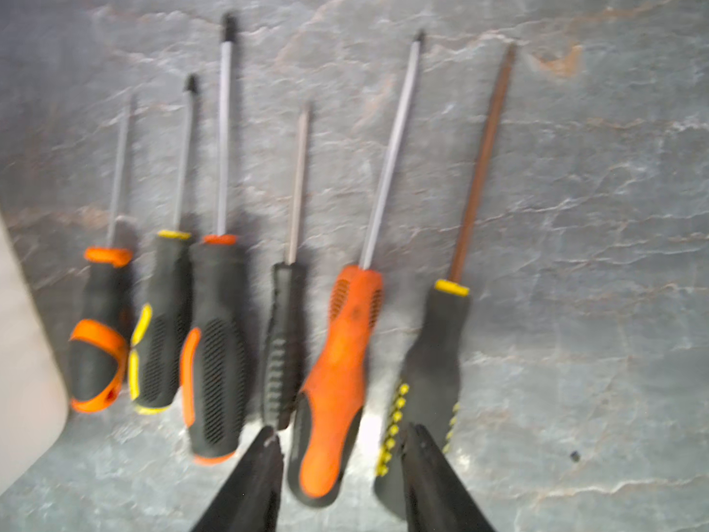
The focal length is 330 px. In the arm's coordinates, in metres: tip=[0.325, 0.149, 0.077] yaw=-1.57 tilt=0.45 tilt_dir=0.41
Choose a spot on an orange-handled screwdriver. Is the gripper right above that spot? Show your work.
Orange-handled screwdriver: pixel (340, 342)
Where the gripper would land: (360, 382)
Error right in the picture ≈ -0.008 m
Error up in the picture ≈ 0.016 m
Picture right, in the arm's axes = (cos(yaw), sin(yaw)) = (cos(-1.57), sin(-1.57)) = (0.001, -1.000)
Picture up, in the arm's axes = (-sin(yaw), cos(yaw)) = (1.000, 0.001)
Move = error right × picture right + error up × picture up = -0.008 × (0.001, -1.000) + 0.016 × (1.000, 0.001) = (0.016, 0.008) m
Target = tip + move = (0.325, 0.149) + (0.016, 0.008) = (0.341, 0.157) m
Distance to move = √(0.016² + 0.008²) = 0.018 m
Lined up (within 0.02 m)? 0.018 < 0.02, so yes
